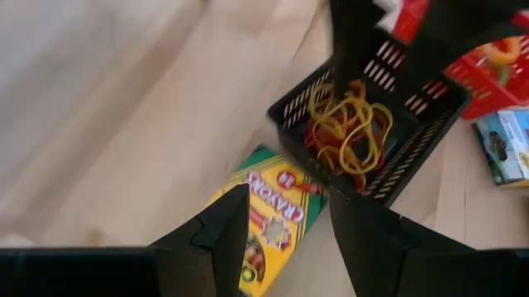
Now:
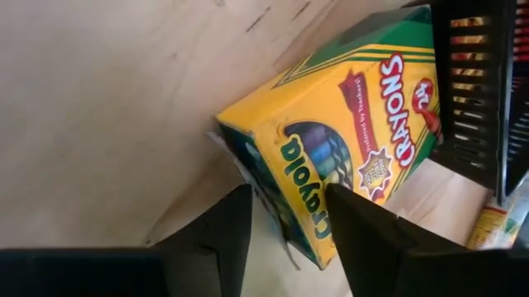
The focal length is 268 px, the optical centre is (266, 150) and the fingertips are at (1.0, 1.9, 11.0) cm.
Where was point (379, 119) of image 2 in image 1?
[259, 204]
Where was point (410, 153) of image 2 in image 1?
[299, 211]
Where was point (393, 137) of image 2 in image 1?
[276, 208]
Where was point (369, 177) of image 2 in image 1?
[272, 237]
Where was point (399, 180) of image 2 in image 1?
[300, 231]
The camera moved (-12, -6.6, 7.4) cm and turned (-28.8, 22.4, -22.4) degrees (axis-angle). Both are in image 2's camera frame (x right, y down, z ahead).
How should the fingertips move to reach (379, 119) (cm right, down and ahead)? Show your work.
Match in image 1: (259, 204)
Lens distortion: small
Corrected for the turn = (259, 204) rotated by (28.8, -22.4, 22.4) degrees = (151, 35)
Disparity in x = 151 - 379 = -228 px
Pixels from centre = 151 - 266 = -115 px
Depth = (focal length * move right - pixels from centre * move ahead) / disparity = (268 * (-12) - (-115) * 7.4) / (-228) = (-3216 - (-851)) / (-228) = -2365 / (-228) = 10.4 cm
Right of the camera = (x - centre x) * depth / focal length = (379 - 266) * 10.4 / 268 = 4.4 cm
Down from the camera = (y - centre y) * depth / focal length = (119 - 150) * 10.4 / 268 = -1.2 cm
From the fingertips = (right, down, depth) - fingertips = (4.4, -1.2, 10.4) - (1.0, 1.9, 11.0) = (3.4, -3.1, -0.6) cm
Would closing now pinch that exact spot? no
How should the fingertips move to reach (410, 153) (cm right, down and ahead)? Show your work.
Match in image 1: (299, 211)
Lens distortion: small
Corrected for the turn = (299, 211) rotated by (28.8, -22.4, 22.4) degrees = (193, 61)
Disparity in x = 193 - 410 = -217 px
Pixels from centre = 193 - 266 = -73 px
Depth = (focal length * move right - pixels from centre * move ahead) / disparity = (268 * (-12) - (-73) * 7.4) / (-217) = (-3216 - (-540.2)) / (-217) = -2675.8 / (-217) = 12.3 cm
Right of the camera = (x - centre x) * depth / focal length = (410 - 266) * 12.3 / 268 = 6.6 cm
Down from the camera = (y - centre y) * depth / focal length = (153 - 150) * 12.3 / 268 = 0.1 cm
From the fingertips = (right, down, depth) - fingertips = (6.6, 0.1, 12.3) - (1.0, 1.9, 11.0) = (5.6, -1.8, 1.3) cm
Would closing now pinch that exact spot? no
